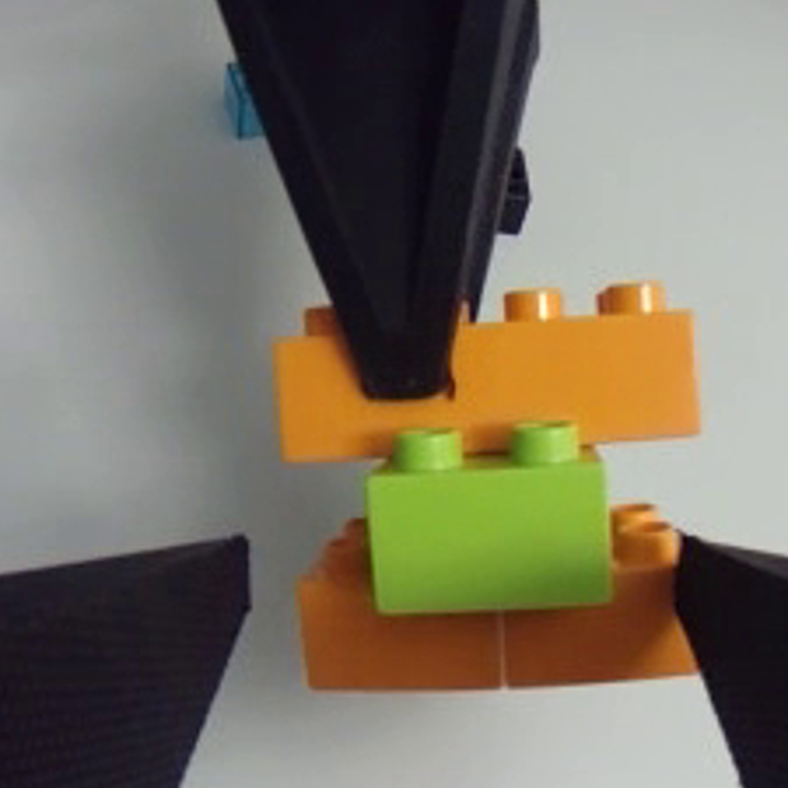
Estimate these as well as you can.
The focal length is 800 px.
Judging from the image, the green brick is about 33 mm long.
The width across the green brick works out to 21 mm.
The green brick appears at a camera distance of 104 mm.
